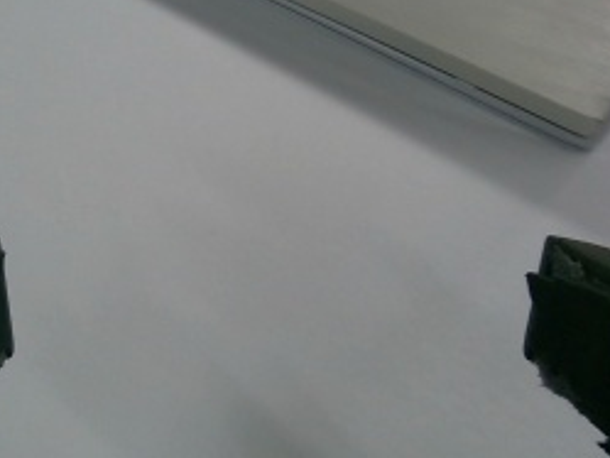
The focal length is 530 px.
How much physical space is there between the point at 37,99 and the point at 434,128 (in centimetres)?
18.1

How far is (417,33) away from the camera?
0.263 m

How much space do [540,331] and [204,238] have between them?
129 millimetres

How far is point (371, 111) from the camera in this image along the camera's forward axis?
9.82 inches

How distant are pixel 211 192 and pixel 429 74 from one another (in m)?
0.125

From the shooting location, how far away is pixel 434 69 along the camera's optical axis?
0.861 feet

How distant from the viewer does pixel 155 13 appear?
28.1 centimetres

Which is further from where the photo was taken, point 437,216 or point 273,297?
point 437,216

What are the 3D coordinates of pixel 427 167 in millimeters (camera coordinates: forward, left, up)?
(232, -49, 26)

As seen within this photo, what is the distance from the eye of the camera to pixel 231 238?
198 millimetres

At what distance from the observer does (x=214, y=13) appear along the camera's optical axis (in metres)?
0.285

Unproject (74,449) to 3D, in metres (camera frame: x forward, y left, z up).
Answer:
(0.146, 0.067, -0.064)

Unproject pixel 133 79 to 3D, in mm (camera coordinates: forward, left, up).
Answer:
(246, 83, 72)

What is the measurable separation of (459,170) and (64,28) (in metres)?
0.209

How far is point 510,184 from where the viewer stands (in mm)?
231

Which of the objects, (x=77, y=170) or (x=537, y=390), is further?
(x=77, y=170)

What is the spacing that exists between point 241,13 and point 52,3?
106 mm

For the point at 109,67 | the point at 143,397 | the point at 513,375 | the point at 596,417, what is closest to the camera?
the point at 596,417

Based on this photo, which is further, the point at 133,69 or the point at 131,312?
the point at 133,69

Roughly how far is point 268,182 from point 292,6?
0.124 metres

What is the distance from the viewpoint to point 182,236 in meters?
0.196

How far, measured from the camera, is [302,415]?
0.163 meters

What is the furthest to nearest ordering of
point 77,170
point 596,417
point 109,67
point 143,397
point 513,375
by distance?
point 109,67 > point 77,170 > point 513,375 > point 143,397 > point 596,417
